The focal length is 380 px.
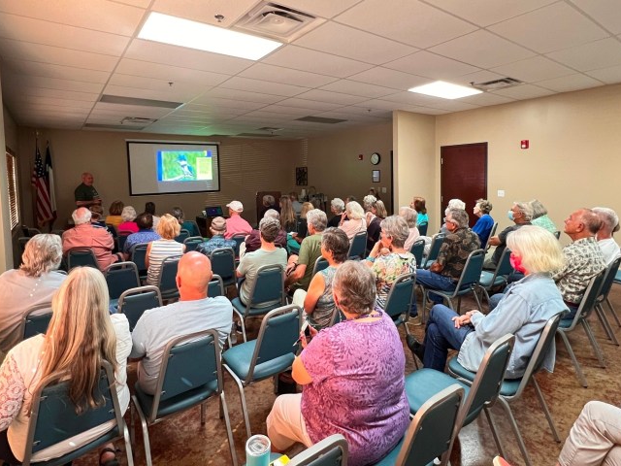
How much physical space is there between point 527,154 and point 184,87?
582 cm

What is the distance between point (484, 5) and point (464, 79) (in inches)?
91.8

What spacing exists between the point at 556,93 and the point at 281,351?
6.39 metres

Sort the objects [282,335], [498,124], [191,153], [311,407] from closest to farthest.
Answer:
[311,407] < [282,335] < [498,124] < [191,153]

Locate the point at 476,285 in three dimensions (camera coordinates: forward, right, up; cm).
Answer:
(392, 173, -55)

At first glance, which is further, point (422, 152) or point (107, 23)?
point (422, 152)

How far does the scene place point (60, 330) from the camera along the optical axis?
4.92 ft

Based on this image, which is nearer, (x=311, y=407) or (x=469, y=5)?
(x=311, y=407)

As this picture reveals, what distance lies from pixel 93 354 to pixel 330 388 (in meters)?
0.95

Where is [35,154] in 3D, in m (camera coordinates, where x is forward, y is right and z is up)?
(8.67, -6.22, 1.77)

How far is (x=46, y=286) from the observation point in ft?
8.63

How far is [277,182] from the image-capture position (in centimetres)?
1284

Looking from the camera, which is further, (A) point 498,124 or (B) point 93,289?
(A) point 498,124

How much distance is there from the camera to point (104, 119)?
7799 millimetres

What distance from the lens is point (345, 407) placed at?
143 cm

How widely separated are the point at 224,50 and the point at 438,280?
3.13 m

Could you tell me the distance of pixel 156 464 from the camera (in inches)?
83.5

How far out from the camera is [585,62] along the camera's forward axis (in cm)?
442

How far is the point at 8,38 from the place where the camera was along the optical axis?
3340 mm

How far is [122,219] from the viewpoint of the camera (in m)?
6.53

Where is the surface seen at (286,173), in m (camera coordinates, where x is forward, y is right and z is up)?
(12.92, -0.80, 2.03)

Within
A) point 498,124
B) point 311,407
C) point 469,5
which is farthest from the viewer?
point 498,124

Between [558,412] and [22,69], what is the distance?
5954 millimetres
